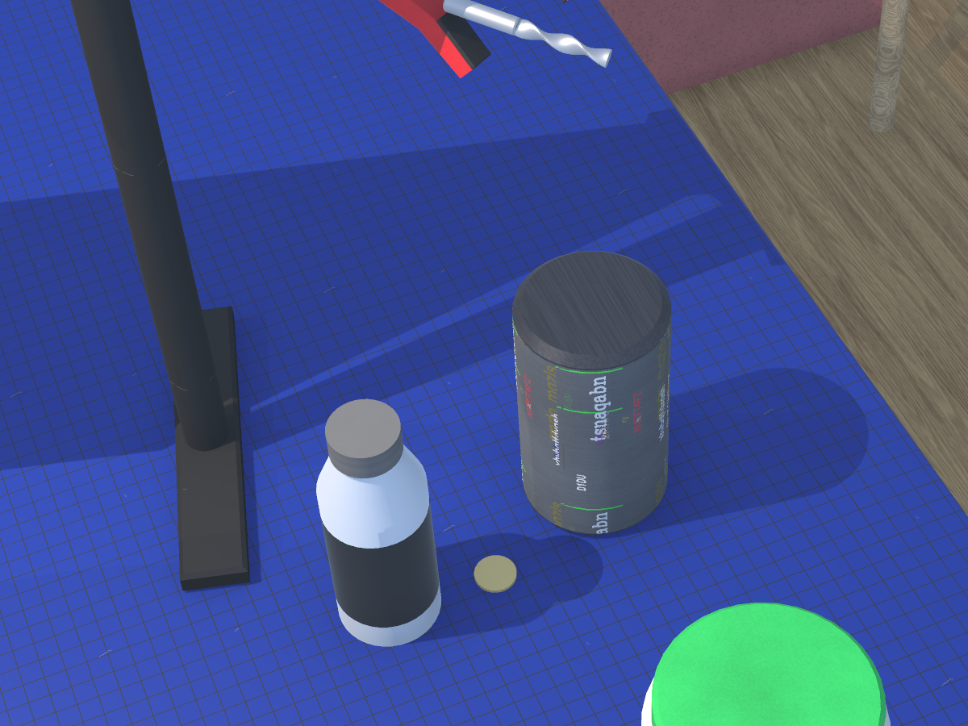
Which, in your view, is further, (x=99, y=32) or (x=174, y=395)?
(x=174, y=395)

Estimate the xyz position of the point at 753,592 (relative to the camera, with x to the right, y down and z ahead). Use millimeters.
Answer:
(118, 100, 904)

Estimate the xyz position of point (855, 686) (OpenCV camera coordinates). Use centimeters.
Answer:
(12.8, 11.2, 71.4)

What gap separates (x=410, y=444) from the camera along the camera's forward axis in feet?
3.175

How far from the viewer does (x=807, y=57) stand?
241.9 centimetres

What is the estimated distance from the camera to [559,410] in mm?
862

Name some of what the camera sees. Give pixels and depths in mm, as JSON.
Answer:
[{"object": "coin", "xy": [495, 573], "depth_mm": 915}]

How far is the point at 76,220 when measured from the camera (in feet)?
3.529

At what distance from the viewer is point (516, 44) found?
1.148m

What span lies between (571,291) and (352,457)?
121 mm

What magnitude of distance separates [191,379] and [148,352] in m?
0.103

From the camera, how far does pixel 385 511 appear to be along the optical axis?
0.828 meters

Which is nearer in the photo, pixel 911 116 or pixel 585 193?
pixel 585 193

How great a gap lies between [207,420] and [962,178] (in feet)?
4.934

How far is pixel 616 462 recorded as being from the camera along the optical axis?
0.886 m

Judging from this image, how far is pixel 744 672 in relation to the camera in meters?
0.720

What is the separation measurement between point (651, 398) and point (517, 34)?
16.1 cm

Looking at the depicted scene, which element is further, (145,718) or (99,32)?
(145,718)
